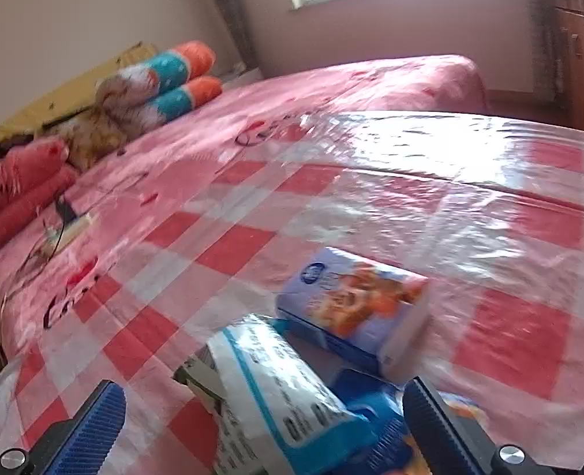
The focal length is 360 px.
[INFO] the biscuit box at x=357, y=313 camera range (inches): 6.7
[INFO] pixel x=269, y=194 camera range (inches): 14.2
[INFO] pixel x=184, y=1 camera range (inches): 96.7
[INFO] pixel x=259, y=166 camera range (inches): 16.8
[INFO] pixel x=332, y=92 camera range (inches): 43.1
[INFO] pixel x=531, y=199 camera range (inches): 9.1
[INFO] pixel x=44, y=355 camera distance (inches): 10.7
